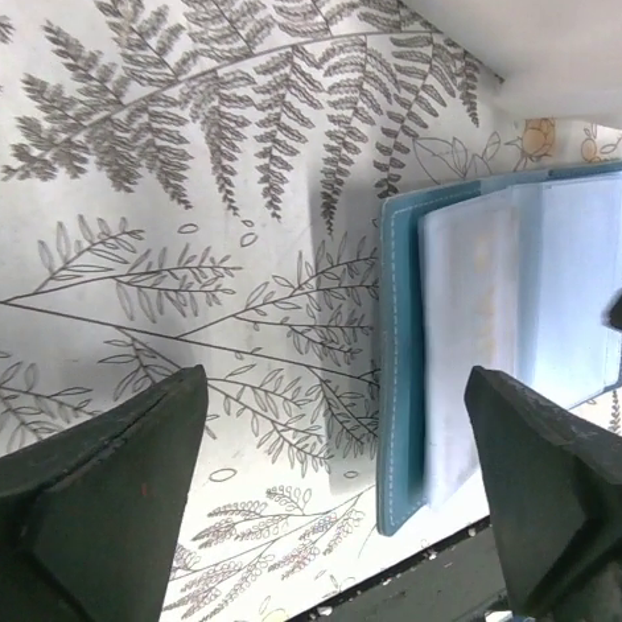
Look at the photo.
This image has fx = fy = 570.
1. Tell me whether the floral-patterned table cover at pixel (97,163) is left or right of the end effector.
left
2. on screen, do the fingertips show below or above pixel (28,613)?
above
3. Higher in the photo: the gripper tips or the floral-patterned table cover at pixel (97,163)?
the floral-patterned table cover at pixel (97,163)
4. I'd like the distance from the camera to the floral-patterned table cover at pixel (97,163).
5.1 inches
